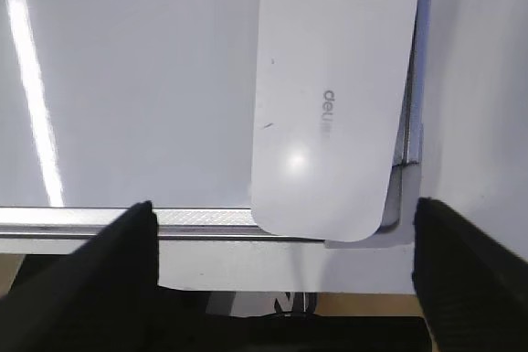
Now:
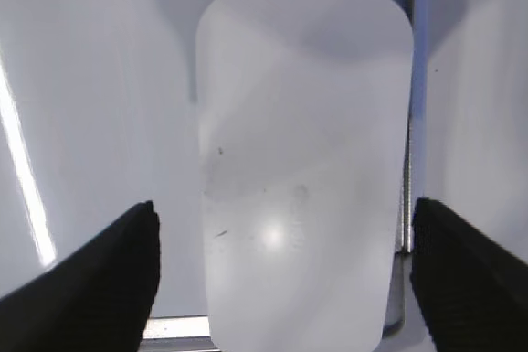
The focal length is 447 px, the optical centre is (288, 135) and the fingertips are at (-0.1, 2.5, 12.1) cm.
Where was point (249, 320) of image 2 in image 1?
[284, 200]
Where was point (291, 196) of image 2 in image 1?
[321, 98]
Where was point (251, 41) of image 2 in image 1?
out of view
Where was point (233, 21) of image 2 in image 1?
out of view
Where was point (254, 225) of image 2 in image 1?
[293, 120]
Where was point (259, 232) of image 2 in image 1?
[296, 126]
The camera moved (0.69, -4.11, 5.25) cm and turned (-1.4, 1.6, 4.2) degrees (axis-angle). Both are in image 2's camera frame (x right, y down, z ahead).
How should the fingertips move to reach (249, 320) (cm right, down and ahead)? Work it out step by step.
Same point in image 1: (284, 200)
Lens distortion: small
With the camera's turn undone = (284, 200) rotated by (1.4, -1.6, -4.2) degrees = (276, 189)
Disparity in y = 189 - 320 = -131 px
Pixels from centre = 189 - 135 = 54 px
Depth = (focal length · move down - pixels from centre · move ahead) / disparity = (447 · (-4.11) - 54 · 5.25) / (-131) = (-1837.17 - 283.5) / (-131) = -2120.67 / (-131) = 16.2 cm
Right of the camera = (x - centre x) · depth / focal length = (249 - 288) · 16.2 / 447 = -1.4 cm
Down from the camera = (y - centre y) · depth / focal length = (320 - 135) · 16.2 / 447 = 6.7 cm
From the fingertips = (right, down, depth) - fingertips = (-1.4, 6.7, 16.2) - (-0.1, 2.5, 12.1) = (-1.3, 4.2, 4.1) cm
If I closed now, would that point be between the fingertips? no
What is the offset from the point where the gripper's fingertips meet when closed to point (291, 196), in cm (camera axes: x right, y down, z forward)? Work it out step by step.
Same point in image 1: (321, 98)
Lens distortion: small
With the camera's turn undone = (321, 98) rotated by (1.4, -1.6, -4.2) degrees = (305, 85)
Disparity in y = 85 - 196 = -111 px
Pixels from centre = 85 - 135 = -50 px
Depth = (focal length · move down - pixels from centre · move ahead) / disparity = (447 · (-4.11) - (-50) · 5.25) / (-111) = (-1837.17 - (-262.5)) / (-111) = -1574.67 / (-111) = 14.2 cm
Right of the camera = (x - centre x) · depth / focal length = (291 - 288) · 14.2 / 447 = 0.1 cm
Down from the camera = (y - centre y) · depth / focal length = (196 - 135) · 14.2 / 447 = 1.9 cm
From the fingertips = (right, down, depth) - fingertips = (0.1, 1.9, 14.2) - (-0.1, 2.5, 12.1) = (0.2, -0.6, 2.1) cm
If I closed now, would that point be between the fingertips? no
